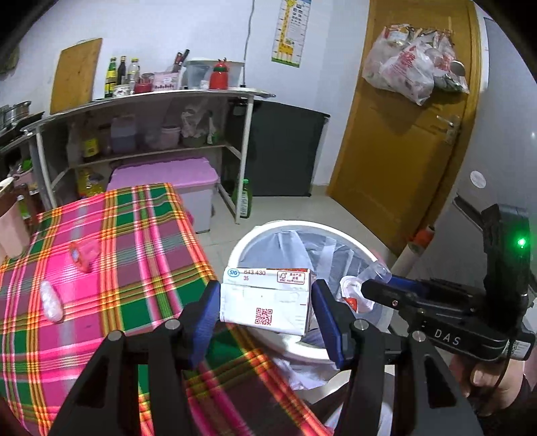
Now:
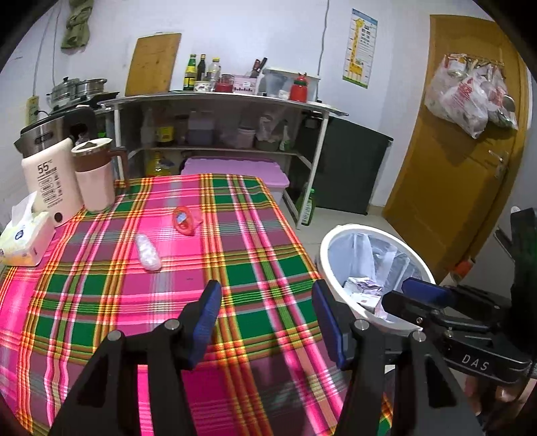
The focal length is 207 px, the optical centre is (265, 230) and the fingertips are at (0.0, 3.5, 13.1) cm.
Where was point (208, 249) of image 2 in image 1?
[104, 287]
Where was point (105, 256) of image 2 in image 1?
[24, 309]
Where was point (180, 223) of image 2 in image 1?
[76, 261]
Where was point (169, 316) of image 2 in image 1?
[76, 370]
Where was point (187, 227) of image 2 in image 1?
[82, 264]
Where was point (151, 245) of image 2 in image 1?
[52, 292]
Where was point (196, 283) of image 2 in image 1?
[93, 331]
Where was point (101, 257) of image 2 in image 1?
[21, 310]
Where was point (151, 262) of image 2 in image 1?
[51, 314]
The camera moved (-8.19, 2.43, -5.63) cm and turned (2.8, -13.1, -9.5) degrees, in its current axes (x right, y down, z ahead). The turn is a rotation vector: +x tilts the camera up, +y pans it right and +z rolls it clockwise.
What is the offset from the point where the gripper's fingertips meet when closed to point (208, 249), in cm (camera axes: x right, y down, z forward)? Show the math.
In image 1: (104, 287)
Lens distortion: too large to triangulate
Estimated depth ≈ 29.2 cm
Right of the camera ≈ -8.2 cm
Down from the camera ≈ 2.7 cm
From the fingertips = (right, down, depth) - fingertips = (-8.2, 2.7, 29.2) - (0.0, 3.5, 13.1) = (-8.2, -0.8, 16.1) cm
Is that point where the fingertips would close? no
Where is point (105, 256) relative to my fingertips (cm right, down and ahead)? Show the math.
In image 1: (24, 309)
Lens distortion: too large to triangulate
Estimated depth ≈ 23.8 cm
Right of the camera ≈ -23.6 cm
Down from the camera ≈ 3.8 cm
From the fingertips = (right, down, depth) - fingertips = (-23.6, 3.8, 23.8) - (0.0, 3.5, 13.1) = (-23.6, 0.3, 10.7) cm
Is that point where the fingertips would close? no
